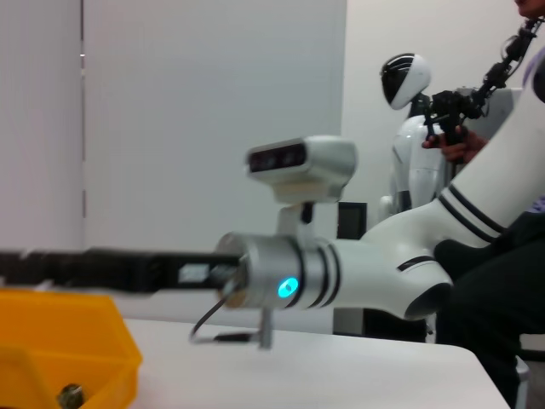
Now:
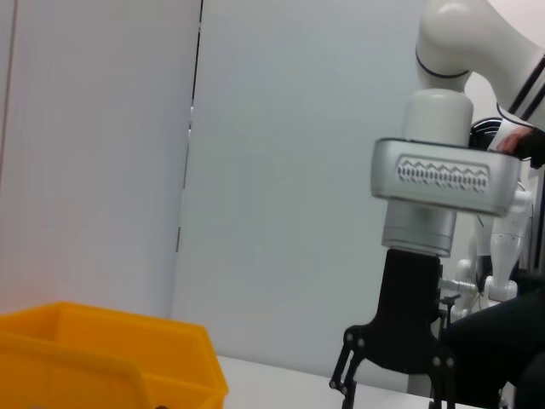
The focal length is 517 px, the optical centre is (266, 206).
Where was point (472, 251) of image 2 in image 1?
[392, 188]
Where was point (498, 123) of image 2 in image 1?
[410, 59]
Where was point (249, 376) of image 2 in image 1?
[173, 336]
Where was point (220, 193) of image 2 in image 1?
[126, 149]
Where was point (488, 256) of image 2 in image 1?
[407, 191]
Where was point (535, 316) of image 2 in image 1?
[450, 245]
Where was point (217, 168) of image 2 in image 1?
[119, 121]
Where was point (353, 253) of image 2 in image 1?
[271, 201]
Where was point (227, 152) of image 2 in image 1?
[129, 103]
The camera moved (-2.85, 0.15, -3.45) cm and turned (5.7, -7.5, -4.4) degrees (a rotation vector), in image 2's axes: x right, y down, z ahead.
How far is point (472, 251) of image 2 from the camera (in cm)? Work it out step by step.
Same point in image 1: (392, 188)
Lens distortion: small
Corrected for the turn = (392, 188) rotated by (-5.7, 7.5, 4.4) degrees = (466, 253)
Shift in x = 466 - 472 = -6 px, too small to triangulate
Depth by eye ≈ 211.1 cm
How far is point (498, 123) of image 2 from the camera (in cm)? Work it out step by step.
Same point in image 1: (410, 59)
Lens distortion: small
Corrected for the turn = (410, 59) rotated by (-5.7, 7.5, 4.4) degrees = (491, 122)
Shift in x = 491 - 498 = -7 px, too small to triangulate
Depth by eye ≈ 197.1 cm
